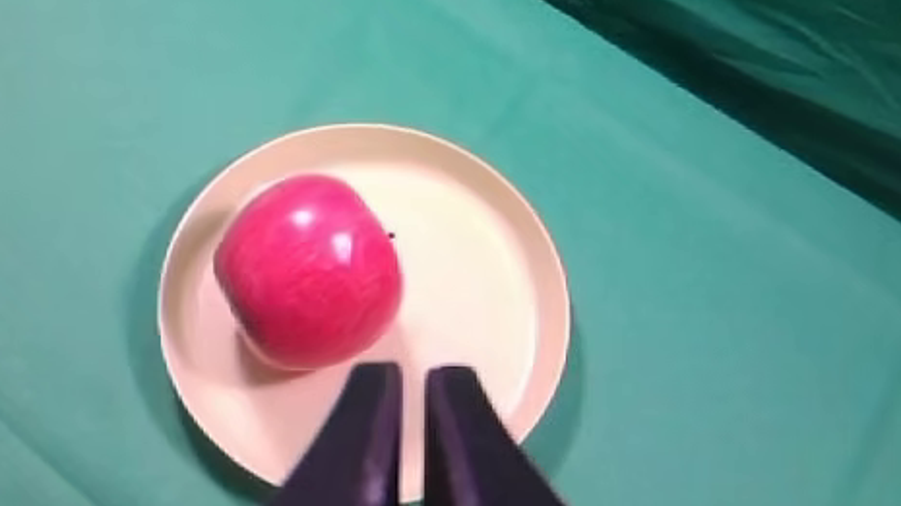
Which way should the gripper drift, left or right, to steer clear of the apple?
right
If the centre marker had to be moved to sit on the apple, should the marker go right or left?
left
